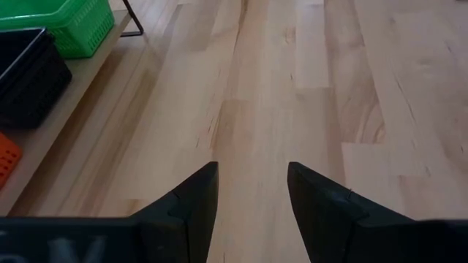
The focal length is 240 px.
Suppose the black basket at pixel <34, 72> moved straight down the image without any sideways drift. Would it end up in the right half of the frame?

No.

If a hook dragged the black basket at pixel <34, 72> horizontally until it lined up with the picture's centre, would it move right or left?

Right.

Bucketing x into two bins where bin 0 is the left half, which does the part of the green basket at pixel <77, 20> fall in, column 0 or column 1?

Column 0.

